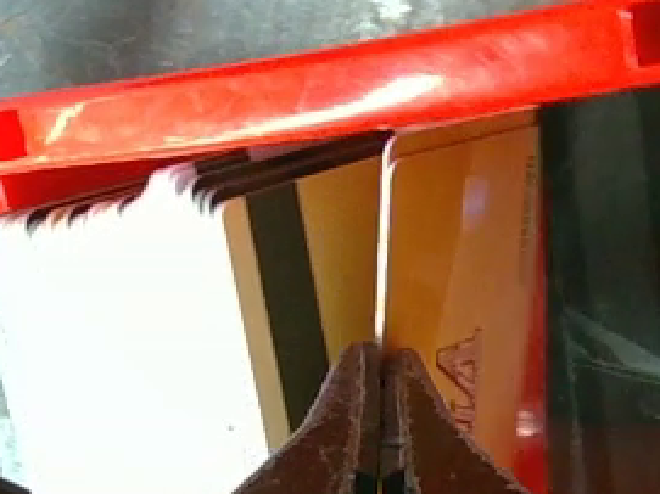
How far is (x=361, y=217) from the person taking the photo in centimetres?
17.4

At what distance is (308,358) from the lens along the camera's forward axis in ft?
0.548

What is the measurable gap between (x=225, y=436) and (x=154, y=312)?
24 millimetres

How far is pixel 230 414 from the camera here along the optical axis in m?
0.162

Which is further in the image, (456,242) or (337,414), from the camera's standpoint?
(456,242)

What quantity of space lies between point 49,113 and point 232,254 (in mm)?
39

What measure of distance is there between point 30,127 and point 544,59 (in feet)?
0.230

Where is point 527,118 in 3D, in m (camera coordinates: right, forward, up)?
(0.036, 0.172, 0.023)

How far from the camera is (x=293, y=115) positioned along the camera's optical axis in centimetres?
11.2

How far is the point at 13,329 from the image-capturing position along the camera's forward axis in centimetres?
17.6

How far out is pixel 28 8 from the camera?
225mm

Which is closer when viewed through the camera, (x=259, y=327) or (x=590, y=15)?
(x=590, y=15)

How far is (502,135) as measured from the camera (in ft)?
0.538

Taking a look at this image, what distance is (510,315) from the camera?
172mm

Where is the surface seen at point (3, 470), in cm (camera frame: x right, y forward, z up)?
(-8.9, 26.5, -6.1)

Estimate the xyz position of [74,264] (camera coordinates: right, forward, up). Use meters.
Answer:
(-0.044, 0.167, -0.003)

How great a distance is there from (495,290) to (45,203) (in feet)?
0.269

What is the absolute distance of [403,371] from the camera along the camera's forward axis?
0.131 m

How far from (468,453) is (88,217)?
89 millimetres

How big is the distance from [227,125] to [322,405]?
36mm

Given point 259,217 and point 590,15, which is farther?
point 259,217
